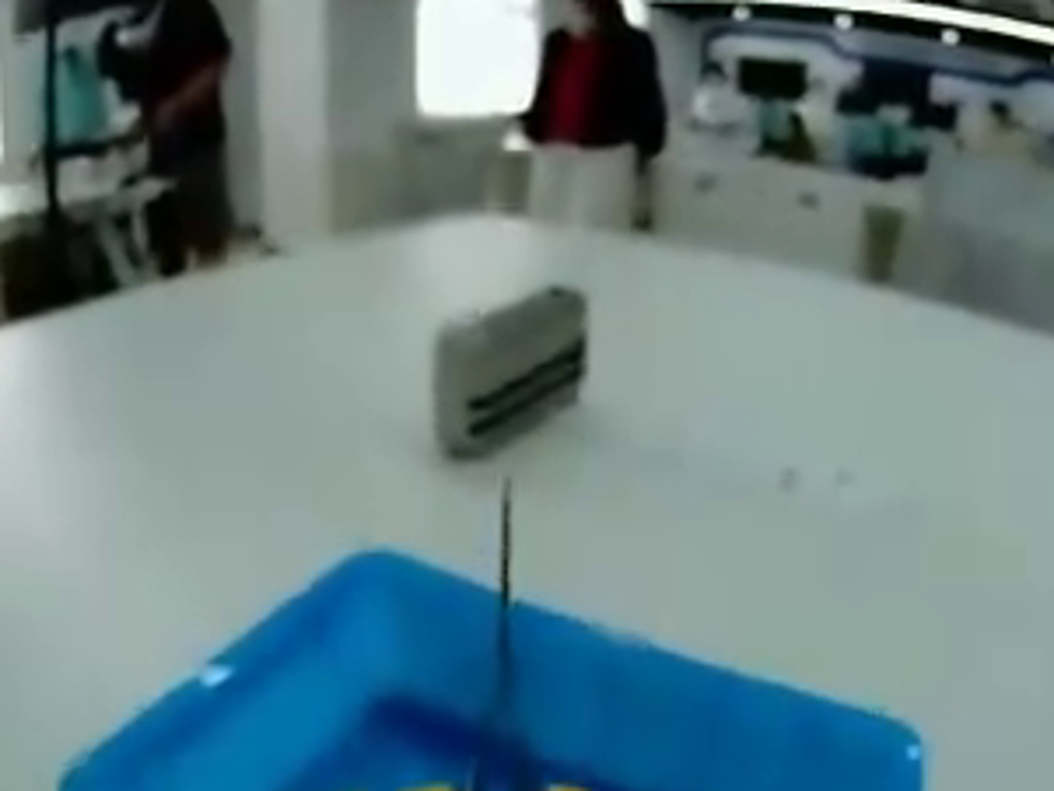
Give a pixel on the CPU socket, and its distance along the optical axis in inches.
not in frame

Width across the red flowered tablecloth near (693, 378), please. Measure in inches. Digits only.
red flowered tablecloth not visible

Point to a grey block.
(509, 365)

